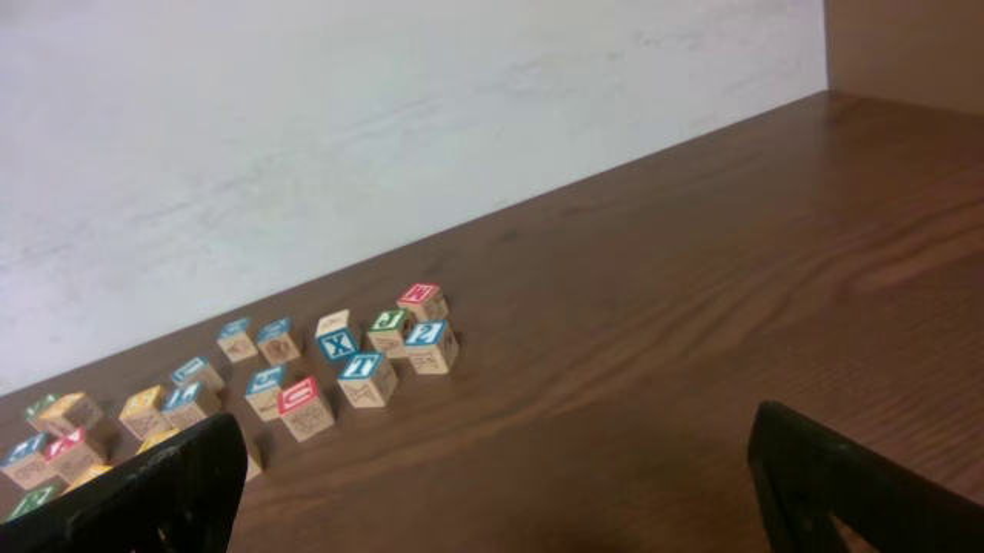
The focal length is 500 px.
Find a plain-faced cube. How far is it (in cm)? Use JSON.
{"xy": [432, 344], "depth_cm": 37.6}
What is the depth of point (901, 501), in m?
0.062
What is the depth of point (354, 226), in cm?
60.1
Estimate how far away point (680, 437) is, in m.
0.277
